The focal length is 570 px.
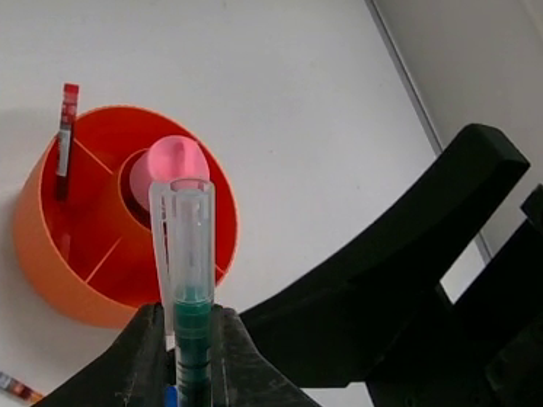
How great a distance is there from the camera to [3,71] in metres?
0.453

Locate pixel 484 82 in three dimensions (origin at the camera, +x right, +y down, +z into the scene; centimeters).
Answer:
(28.4, -16.2, 81.5)

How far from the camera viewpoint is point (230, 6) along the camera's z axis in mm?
650

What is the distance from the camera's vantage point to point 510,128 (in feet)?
2.634

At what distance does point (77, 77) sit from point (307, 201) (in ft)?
0.862

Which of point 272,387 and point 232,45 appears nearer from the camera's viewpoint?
point 272,387

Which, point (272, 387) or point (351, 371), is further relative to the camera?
point (351, 371)

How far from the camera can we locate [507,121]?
80.4 cm

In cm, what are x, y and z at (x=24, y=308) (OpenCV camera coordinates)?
(-18.0, 7.6, 39.4)

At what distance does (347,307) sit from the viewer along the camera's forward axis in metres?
0.175

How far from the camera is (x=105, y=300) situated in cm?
34.0

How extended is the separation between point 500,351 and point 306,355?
2.27 inches

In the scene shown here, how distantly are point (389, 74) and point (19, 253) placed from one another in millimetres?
566

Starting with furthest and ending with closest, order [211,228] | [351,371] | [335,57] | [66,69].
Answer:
[335,57] > [66,69] > [351,371] > [211,228]

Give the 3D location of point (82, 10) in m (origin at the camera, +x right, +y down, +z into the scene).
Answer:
(-0.174, -0.177, 0.524)

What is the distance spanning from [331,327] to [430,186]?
0.052 meters

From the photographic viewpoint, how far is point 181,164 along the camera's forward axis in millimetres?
334

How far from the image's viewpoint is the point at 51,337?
39.8 cm

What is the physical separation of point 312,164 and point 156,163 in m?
0.328

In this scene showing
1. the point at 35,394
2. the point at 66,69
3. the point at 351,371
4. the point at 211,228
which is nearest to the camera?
the point at 211,228

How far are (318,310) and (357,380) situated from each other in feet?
0.154

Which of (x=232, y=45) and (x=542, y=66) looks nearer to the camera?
(x=232, y=45)

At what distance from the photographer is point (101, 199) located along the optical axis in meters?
0.366
